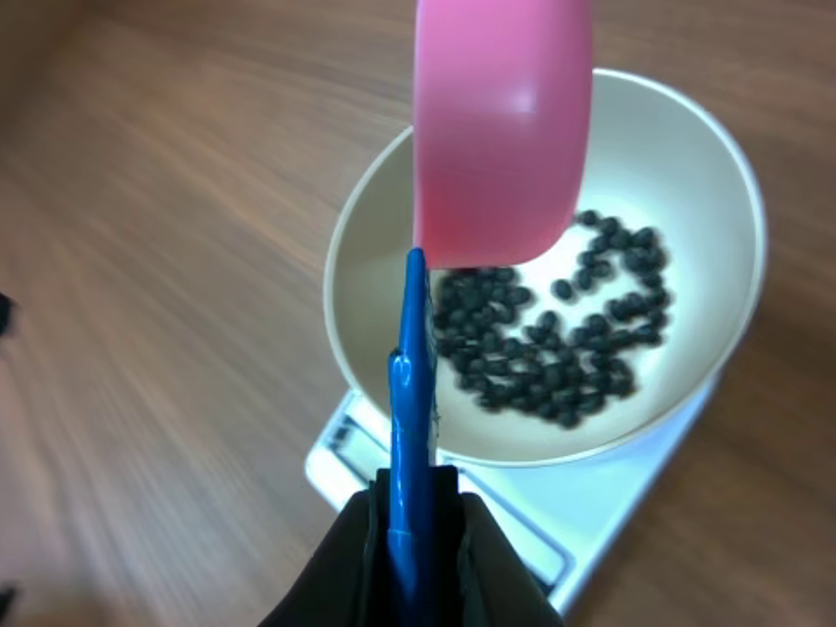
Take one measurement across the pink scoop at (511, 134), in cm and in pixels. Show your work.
Actual span ≈ 3.5 cm
Opposite edges: (415, 134), (586, 134)
Apparent span = 586 - 415 = 171 px
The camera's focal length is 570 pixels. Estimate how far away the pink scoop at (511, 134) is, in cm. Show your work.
Depth = focal length · actual span / apparent span = 570 · 3.5 / 171 = 11.7 cm
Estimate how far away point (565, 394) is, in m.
0.246
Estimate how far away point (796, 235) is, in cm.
27.1
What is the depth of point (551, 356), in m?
0.257
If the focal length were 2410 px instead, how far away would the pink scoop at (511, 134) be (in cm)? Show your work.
Depth = focal length · actual span / apparent span = 2410 · 3.5 / 171 = 49.3 cm
